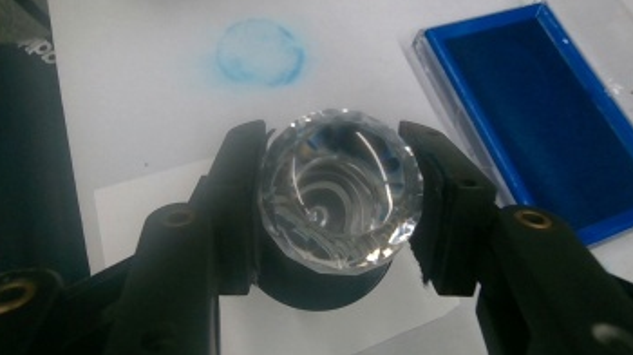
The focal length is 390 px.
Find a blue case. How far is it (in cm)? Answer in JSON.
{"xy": [577, 165], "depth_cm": 19.9}
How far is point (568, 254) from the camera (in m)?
0.06
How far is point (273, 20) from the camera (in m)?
0.23
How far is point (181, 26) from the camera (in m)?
0.22
